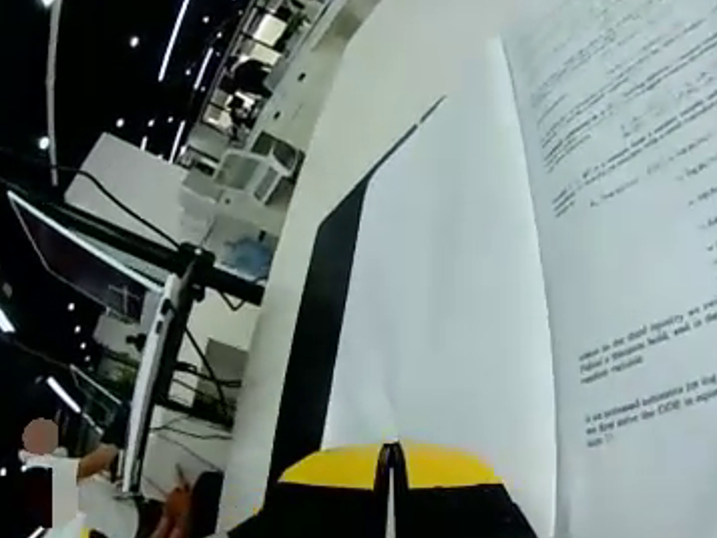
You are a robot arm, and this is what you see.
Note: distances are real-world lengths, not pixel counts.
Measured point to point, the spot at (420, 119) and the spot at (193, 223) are 169.5 in apart.
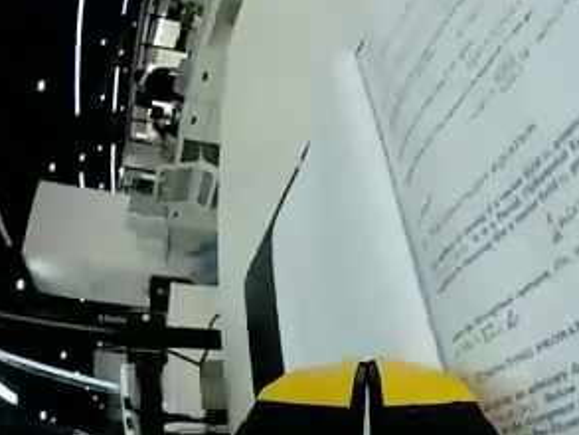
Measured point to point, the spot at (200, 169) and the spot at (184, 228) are 28.2 in apart.
